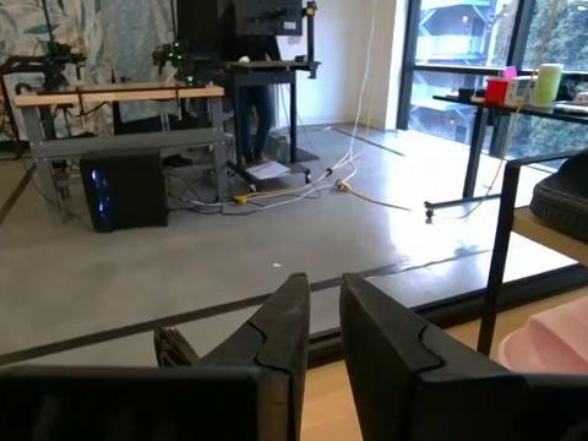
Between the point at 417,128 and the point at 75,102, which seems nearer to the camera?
the point at 75,102

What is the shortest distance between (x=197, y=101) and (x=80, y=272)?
1.521 meters

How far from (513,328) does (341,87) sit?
5.260m

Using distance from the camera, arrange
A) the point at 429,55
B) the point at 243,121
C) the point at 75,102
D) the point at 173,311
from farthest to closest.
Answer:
the point at 429,55, the point at 243,121, the point at 75,102, the point at 173,311

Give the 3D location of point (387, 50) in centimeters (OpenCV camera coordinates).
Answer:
(119.0, -216.1, 506.7)

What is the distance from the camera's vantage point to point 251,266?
7.295ft

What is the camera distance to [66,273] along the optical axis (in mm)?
2150

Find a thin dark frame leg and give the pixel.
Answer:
(496, 245)

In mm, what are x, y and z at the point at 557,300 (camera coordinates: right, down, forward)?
(273, 83, 409)

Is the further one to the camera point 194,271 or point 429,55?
point 429,55

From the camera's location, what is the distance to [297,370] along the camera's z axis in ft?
0.233

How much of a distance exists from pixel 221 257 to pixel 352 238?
0.845 meters

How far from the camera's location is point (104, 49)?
166.16 inches

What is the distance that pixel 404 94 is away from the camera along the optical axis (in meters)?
5.220

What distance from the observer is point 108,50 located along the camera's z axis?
13.876ft

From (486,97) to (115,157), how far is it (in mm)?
2368

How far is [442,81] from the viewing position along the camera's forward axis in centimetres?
475.0

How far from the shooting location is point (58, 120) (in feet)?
9.282
